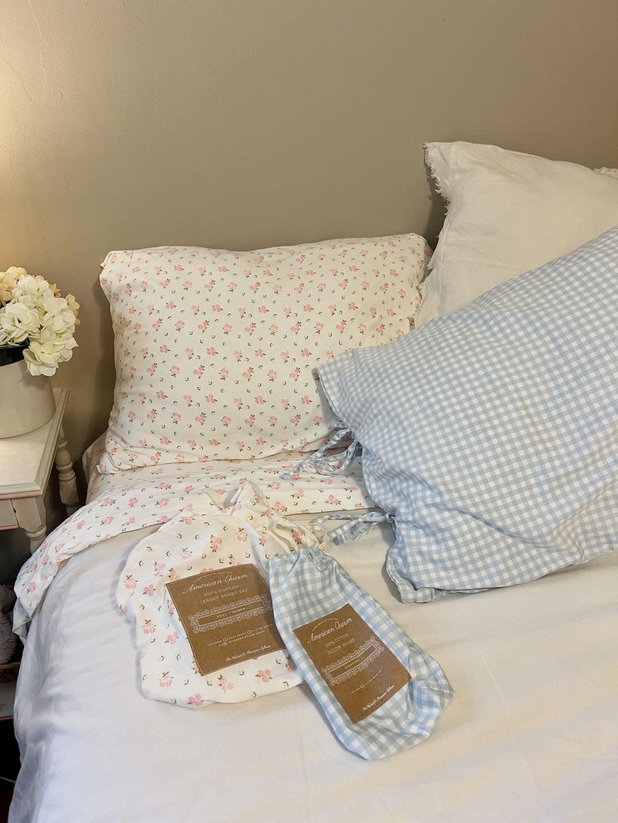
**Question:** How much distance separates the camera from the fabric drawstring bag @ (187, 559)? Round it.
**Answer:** 157 cm, roughly.

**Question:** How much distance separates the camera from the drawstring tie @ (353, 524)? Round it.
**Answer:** 170 cm, roughly.

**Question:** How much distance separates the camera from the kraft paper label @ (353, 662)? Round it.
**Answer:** 145 cm, roughly.

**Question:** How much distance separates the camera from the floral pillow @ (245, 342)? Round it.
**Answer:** 183 cm, roughly.

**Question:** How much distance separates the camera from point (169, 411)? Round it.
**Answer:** 184 cm, roughly.

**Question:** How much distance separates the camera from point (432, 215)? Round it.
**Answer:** 212 cm, roughly.

